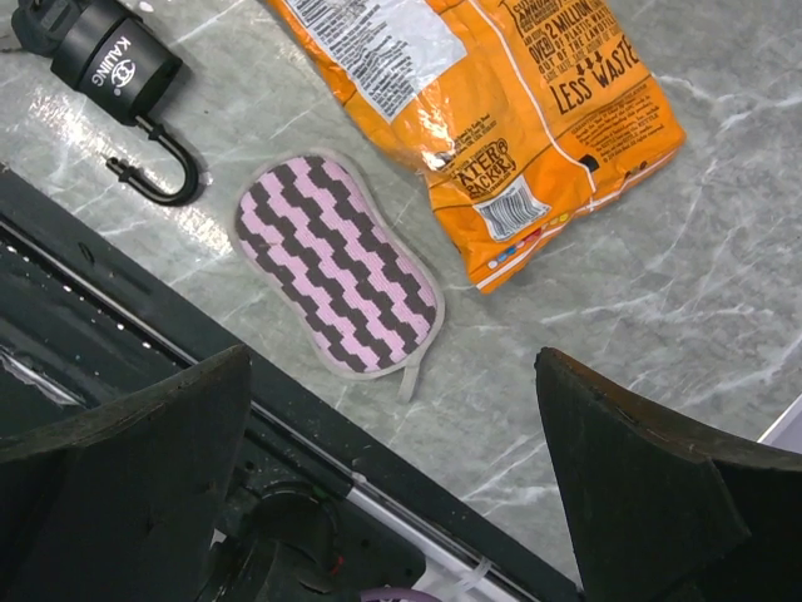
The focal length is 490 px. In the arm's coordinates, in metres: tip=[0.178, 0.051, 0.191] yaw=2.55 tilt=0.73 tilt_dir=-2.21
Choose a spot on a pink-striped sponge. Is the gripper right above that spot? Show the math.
Pink-striped sponge: at (336, 262)
Where the gripper would land: (394, 288)
Error right in the image ≈ -0.036 m
Error up in the image ≈ 0.017 m
Image right, in the arm's axes = (cos(yaw), sin(yaw)) = (cos(2.55), sin(2.55)) = (-0.830, 0.558)
Image up, in the arm's axes = (-sin(yaw), cos(yaw)) = (-0.558, -0.830)
Move = error right · image right + error up · image up = -0.036 · (-0.830, 0.558) + 0.017 · (-0.558, -0.830) = (0.020, -0.034) m
New position = tip + move = (0.178, 0.051) + (0.020, -0.034) = (0.198, 0.017) m
Distance to move = √(0.020² + (-0.034)²) = 0.039 m
Lined up (within 0.02 m)? 0.039 ≥ 0.02, so no
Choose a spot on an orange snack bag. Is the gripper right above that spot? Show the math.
Orange snack bag: at (501, 87)
Where the gripper would land: (394, 288)
Error right in the image ≈ 0.062 m
Error up in the image ≈ 0.119 m
Image right, in the arm's axes = (cos(yaw), sin(yaw)) = (cos(2.55), sin(2.55)) = (-0.830, 0.558)
Image up, in the arm's axes = (-sin(yaw), cos(yaw)) = (-0.558, -0.830)
Move = error right · image right + error up · image up = 0.062 · (-0.830, 0.558) + 0.119 · (-0.558, -0.830) = (-0.118, -0.064) m
New position = tip + move = (0.178, 0.051) + (-0.118, -0.064) = (0.060, -0.013) m
Distance to move = √((-0.118)² + (-0.064)²) = 0.134 m
Lined up (within 0.02 m)? 0.134 ≥ 0.02, so no
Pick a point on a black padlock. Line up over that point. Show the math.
Black padlock: at (114, 62)
Where the gripper would land: (394, 288)
Error right in the image ≈ -0.159 m
Error up in the image ≈ 0.132 m
Image right, in the arm's axes = (cos(yaw), sin(yaw)) = (cos(2.55), sin(2.55)) = (-0.830, 0.558)
Image up, in the arm's axes = (-sin(yaw), cos(yaw)) = (-0.558, -0.830)
Move = error right · image right + error up · image up = -0.159 · (-0.830, 0.558) + 0.132 · (-0.558, -0.830) = (0.058, -0.198) m
New position = tip + move = (0.178, 0.051) + (0.058, -0.198) = (0.236, -0.147) m
Distance to move = √(0.058² + (-0.198)²) = 0.206 m
Lined up already (within 0.02 m)? 0.206 ≥ 0.02, so no
